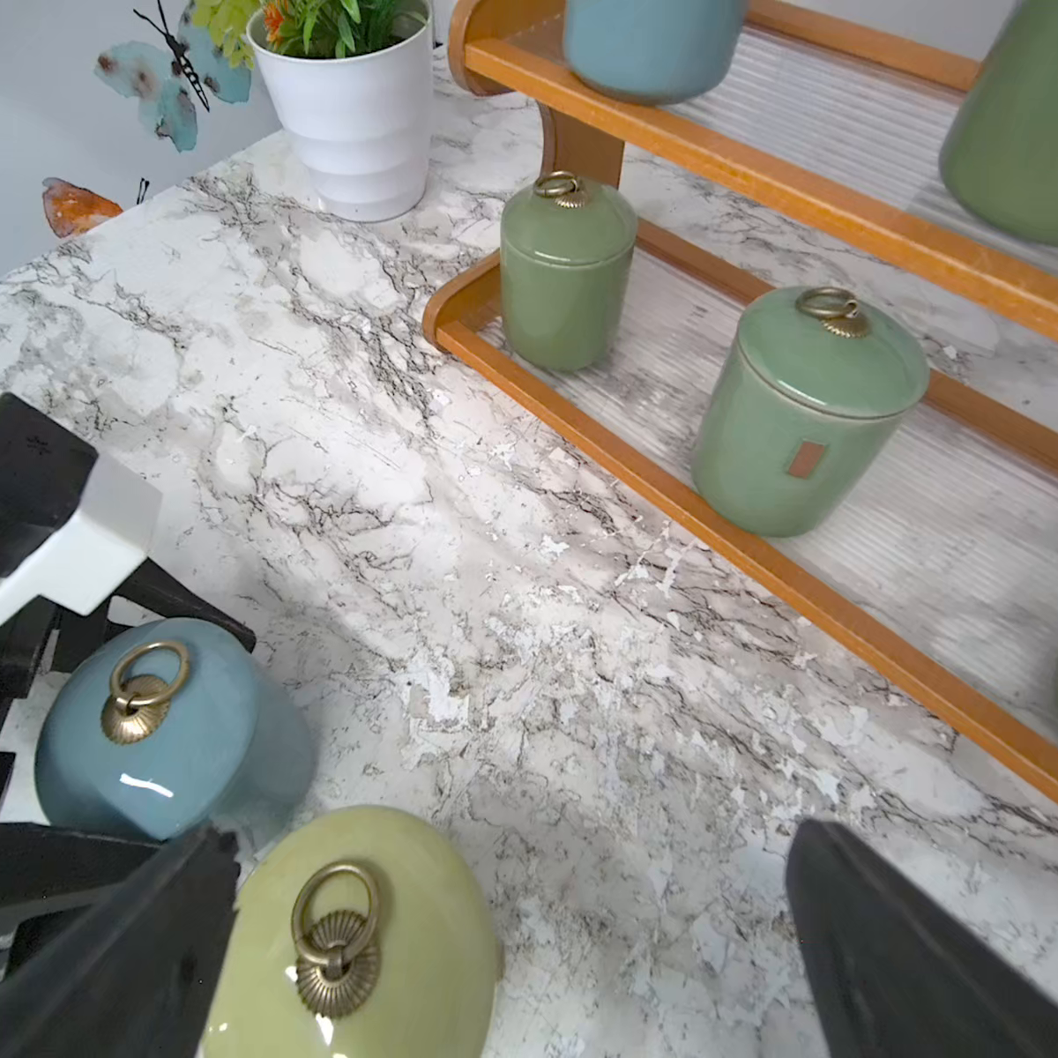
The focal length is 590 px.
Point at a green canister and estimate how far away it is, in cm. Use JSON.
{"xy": [824, 372], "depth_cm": 24.0}
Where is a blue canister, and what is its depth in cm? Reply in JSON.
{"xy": [648, 49], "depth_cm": 23.1}
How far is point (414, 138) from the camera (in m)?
0.44
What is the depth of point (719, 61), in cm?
23.0
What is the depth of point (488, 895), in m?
0.24
